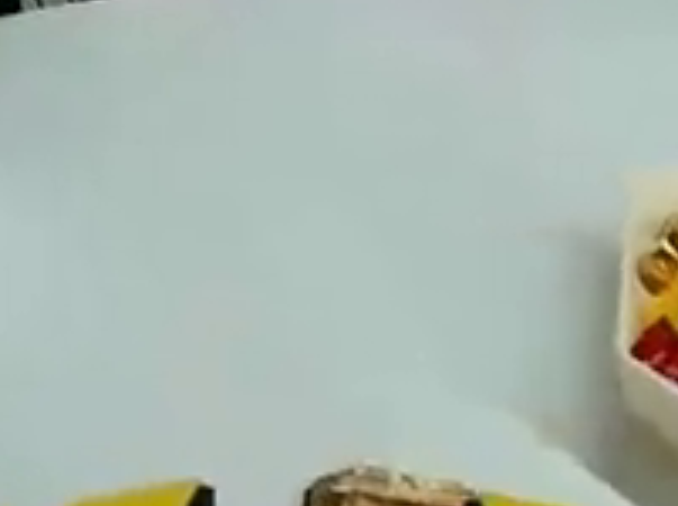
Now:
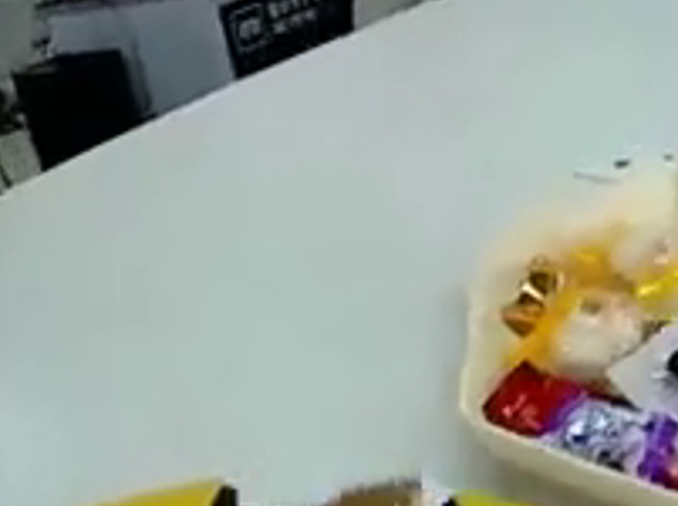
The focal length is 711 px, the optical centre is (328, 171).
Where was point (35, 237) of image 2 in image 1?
[86, 60]
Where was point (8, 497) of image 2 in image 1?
[9, 325]
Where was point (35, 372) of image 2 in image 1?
[69, 190]
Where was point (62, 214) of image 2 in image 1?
[121, 43]
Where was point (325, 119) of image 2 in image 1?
[426, 25]
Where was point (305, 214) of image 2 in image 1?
[403, 106]
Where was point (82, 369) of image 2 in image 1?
[128, 199]
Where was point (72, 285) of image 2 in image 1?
[129, 109]
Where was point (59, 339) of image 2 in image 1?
[104, 161]
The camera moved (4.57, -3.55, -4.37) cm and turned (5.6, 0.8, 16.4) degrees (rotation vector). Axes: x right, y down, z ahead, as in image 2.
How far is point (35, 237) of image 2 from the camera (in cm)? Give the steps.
Same point in image 1: (86, 60)
Lens distortion: too large to triangulate
Depth by eye ≈ 50.0 cm
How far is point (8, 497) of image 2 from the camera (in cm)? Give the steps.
Same point in image 1: (9, 325)
Lens distortion: too large to triangulate
Depth by eye ≈ 25.3 cm
